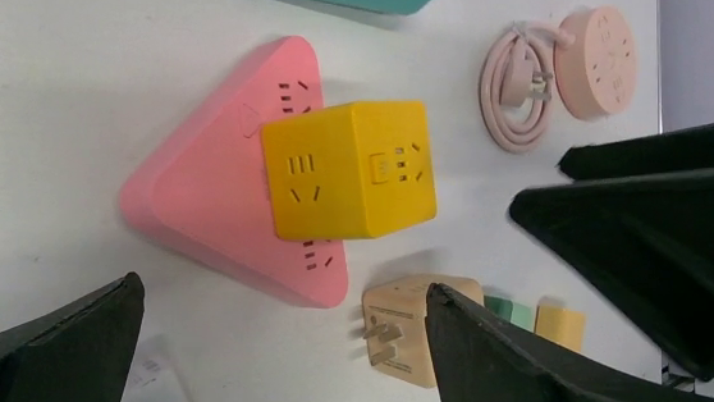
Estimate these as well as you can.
If you set aside whichever of the pink triangular power strip at (204, 196) and the pink round strip at (593, 56) is farther from the camera, is the pink round strip at (593, 56) what remains?
no
If you're looking at the pink round strip at (593, 56) in the image and want to look at the pink triangular power strip at (204, 196) next, which way do you shift your gaze, right or left?
left
If the tan cube plug at (413, 329) stays put and the pink triangular power strip at (204, 196) is nudged sideways toward it, is the pink triangular power strip at (204, 196) nudged right or left?
right
Suppose the picture is drawn on a screen starting at its top row. Which shows up first, the pink triangular power strip at (204, 196) or the tan cube plug at (413, 329)?
the pink triangular power strip
If the image centre were the origin and the x-axis pointed left, would the pink round strip at (593, 56)'s x value be negative or positive?
negative
In a Cartesian frame with y pointing up over the image, would subtracting the y of the tan cube plug at (413, 329) from the y of the yellow cube plug at (349, 172) give a negative or positive number?
positive
